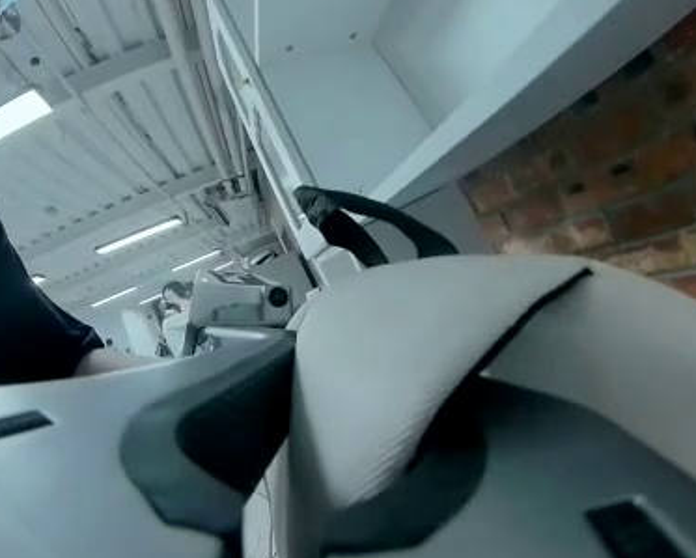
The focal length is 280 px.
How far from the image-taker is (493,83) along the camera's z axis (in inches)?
3.88

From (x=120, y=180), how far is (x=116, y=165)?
30.8 cm

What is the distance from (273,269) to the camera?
2.661 m

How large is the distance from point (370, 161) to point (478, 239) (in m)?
0.222

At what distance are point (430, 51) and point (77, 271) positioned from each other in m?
4.811

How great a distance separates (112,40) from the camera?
3.003 ft

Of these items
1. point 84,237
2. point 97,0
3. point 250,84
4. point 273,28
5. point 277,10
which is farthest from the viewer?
point 84,237

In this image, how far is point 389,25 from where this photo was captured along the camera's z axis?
365mm

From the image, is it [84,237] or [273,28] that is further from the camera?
[84,237]

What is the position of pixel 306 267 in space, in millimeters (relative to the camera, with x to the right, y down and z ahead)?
(-398, -102, 2749)

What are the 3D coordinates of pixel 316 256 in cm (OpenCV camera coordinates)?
(-6.6, -4.5, 58.7)

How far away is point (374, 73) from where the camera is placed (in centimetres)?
42.2

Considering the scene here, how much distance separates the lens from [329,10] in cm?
30.3

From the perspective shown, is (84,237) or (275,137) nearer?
(275,137)

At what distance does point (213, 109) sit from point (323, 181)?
181.6cm

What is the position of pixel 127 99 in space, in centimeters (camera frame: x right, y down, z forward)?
(-163.4, -124.0, 141.9)

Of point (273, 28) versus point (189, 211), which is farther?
point (189, 211)

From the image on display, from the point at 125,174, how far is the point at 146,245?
116.9 cm

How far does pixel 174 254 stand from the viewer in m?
3.298

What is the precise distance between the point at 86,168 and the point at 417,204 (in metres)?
2.972

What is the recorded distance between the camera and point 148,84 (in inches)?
55.07

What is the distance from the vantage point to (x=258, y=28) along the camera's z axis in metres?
0.283

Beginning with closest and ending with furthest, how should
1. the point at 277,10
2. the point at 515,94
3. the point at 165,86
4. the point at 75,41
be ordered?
the point at 515,94 → the point at 277,10 → the point at 75,41 → the point at 165,86
